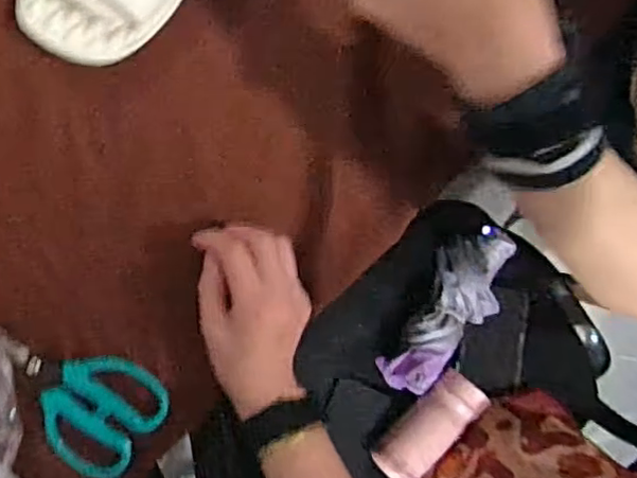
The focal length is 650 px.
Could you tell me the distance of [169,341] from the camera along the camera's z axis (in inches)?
19.69

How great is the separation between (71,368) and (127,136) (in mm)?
179

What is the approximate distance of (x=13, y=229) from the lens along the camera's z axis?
45.5 cm

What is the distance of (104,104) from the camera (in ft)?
1.535

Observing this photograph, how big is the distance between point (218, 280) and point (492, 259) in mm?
490

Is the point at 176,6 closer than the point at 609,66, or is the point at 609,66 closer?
the point at 176,6

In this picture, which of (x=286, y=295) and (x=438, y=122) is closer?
(x=286, y=295)

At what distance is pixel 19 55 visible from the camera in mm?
446

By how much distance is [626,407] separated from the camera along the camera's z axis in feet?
5.107

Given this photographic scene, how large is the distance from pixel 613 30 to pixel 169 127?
1.836 feet

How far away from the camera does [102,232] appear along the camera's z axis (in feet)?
1.561

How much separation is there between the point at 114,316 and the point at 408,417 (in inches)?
19.53

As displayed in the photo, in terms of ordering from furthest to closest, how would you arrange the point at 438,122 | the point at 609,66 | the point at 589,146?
1. the point at 609,66
2. the point at 438,122
3. the point at 589,146

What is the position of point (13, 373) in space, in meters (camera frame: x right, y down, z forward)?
(-0.223, 0.099, 0.444)

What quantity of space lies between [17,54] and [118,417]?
0.916ft

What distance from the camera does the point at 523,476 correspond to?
2.552 feet

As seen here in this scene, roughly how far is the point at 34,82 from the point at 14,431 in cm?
25.7

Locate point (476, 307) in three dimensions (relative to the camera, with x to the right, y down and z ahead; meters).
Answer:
(0.184, 0.085, 0.850)

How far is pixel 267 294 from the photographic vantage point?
458mm

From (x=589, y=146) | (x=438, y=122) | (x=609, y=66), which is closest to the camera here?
(x=589, y=146)

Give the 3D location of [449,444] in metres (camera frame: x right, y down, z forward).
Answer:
(0.156, 0.257, 0.859)

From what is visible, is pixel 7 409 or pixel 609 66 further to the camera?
pixel 609 66

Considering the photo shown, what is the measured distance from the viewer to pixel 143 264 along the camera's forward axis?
0.487m
